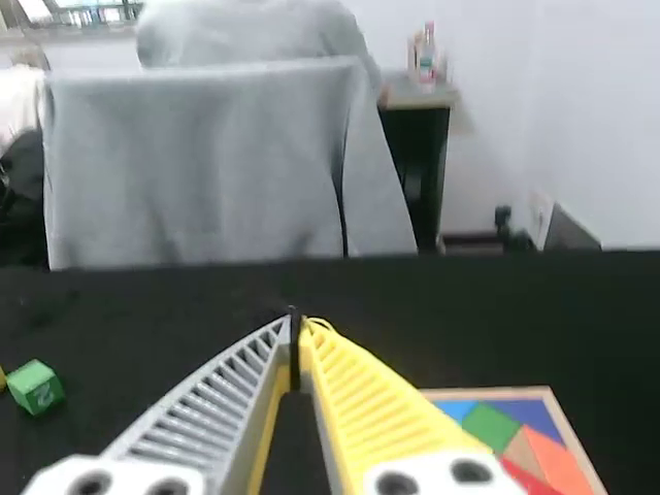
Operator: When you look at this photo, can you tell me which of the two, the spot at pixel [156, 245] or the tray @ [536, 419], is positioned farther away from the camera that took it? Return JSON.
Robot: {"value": "spot at pixel [156, 245]"}
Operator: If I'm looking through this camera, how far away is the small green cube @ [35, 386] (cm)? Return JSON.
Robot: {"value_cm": 42.8}
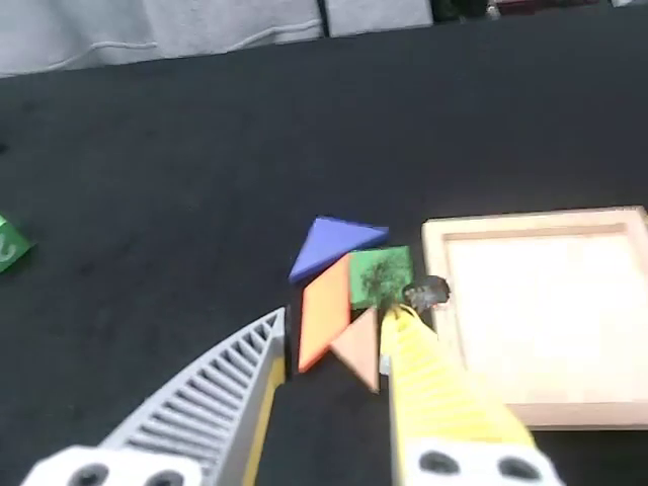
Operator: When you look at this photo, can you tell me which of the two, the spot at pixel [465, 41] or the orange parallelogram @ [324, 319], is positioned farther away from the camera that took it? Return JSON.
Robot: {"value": "spot at pixel [465, 41]"}
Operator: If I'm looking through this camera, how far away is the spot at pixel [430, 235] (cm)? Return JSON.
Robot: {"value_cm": 27.5}
